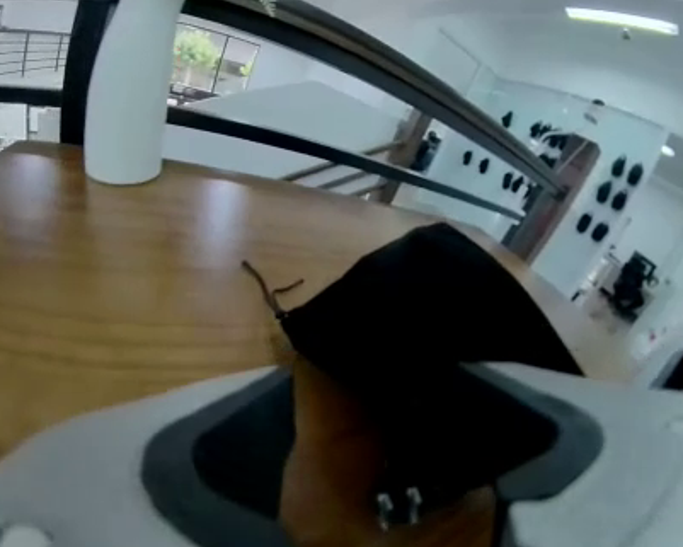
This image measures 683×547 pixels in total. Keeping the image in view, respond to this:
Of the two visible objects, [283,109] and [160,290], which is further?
[283,109]

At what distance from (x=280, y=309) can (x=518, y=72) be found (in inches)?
192.63

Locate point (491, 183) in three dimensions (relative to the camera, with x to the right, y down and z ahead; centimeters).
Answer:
(230.1, -136.0, 339.6)

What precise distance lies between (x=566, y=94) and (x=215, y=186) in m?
4.634

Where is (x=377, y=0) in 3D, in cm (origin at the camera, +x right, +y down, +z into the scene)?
(37.7, -353.0, 224.2)

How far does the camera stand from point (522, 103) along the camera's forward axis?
2834mm

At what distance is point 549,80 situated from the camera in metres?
2.396

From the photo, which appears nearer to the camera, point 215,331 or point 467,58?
point 215,331

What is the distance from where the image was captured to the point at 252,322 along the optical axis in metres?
0.186

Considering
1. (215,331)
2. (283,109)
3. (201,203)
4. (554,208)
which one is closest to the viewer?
(215,331)

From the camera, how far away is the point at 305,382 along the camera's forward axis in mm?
165

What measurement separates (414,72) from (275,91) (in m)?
1.468

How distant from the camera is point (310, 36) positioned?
32.1 cm

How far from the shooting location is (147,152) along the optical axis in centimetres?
24.1

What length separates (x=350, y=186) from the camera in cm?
219.1

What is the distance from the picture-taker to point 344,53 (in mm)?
355

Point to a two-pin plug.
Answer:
[399,501]

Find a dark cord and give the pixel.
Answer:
(271, 299)

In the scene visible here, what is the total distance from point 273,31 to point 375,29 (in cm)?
386.9
